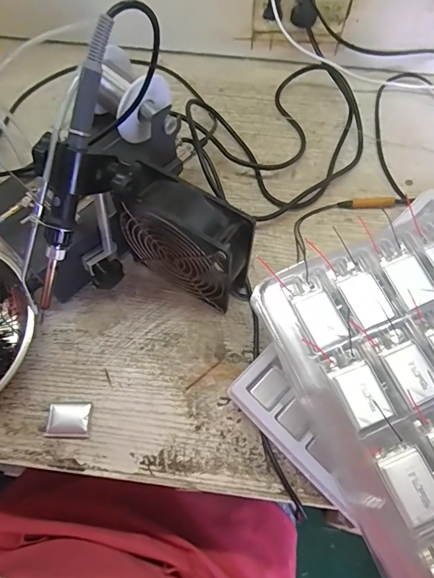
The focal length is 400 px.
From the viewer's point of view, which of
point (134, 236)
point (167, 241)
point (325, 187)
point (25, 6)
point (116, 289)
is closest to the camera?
point (167, 241)

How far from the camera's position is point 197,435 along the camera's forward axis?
0.362 meters

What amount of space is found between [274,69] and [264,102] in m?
0.065

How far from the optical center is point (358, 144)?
0.503 m

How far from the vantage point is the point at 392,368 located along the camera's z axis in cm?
28.0

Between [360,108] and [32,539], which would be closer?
[32,539]

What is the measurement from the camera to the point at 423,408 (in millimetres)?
269

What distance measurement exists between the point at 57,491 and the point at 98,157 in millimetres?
379

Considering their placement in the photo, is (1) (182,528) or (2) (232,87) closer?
(1) (182,528)

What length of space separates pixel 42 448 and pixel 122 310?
14.7 centimetres

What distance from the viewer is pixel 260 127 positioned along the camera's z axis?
52.7 cm

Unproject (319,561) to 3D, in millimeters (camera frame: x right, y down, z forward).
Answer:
(225, 603, 883)

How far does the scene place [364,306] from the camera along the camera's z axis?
0.293 m

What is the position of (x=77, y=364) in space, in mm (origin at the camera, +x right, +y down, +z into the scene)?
(-137, 74, 389)

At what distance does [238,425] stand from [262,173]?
294 mm

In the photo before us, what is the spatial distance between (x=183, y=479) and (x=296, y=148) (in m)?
0.397

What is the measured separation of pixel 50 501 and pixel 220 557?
0.200 metres

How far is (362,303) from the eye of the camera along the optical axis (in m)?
0.294

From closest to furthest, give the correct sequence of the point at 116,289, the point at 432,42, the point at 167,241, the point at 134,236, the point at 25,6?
the point at 167,241 → the point at 134,236 → the point at 116,289 → the point at 432,42 → the point at 25,6

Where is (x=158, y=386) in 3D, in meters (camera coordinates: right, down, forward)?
(-0.056, 0.094, 0.381)

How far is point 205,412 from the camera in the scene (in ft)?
1.217

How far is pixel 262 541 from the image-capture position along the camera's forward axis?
449 mm

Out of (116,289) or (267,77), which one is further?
(267,77)
